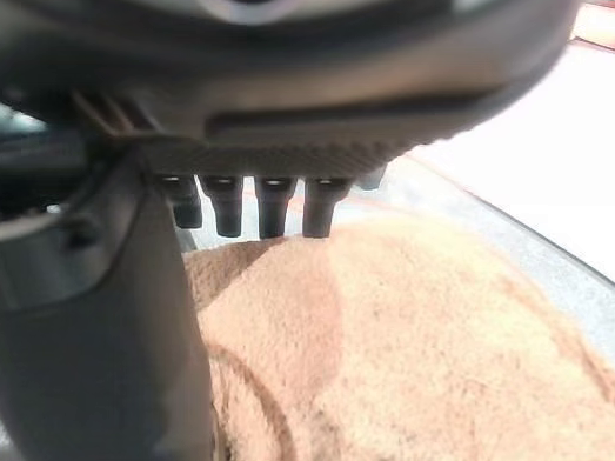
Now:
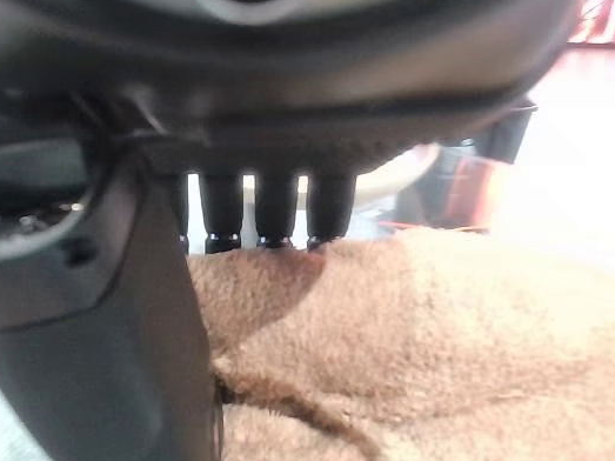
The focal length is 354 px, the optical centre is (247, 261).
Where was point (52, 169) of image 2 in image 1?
moved
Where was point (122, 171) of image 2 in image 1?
on the gripper
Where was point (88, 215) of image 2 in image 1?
on the gripper
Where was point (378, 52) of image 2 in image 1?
on the gripper
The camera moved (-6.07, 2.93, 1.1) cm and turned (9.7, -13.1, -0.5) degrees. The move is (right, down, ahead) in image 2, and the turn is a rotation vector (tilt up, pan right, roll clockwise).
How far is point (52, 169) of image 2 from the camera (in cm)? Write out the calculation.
In image 1: it moved, so can't triangulate
Depth by eye ≈ 5.0 cm
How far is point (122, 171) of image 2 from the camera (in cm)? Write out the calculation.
In image 1: it moves with the camera, so can't triangulate
Depth by eye ≈ 5.2 cm
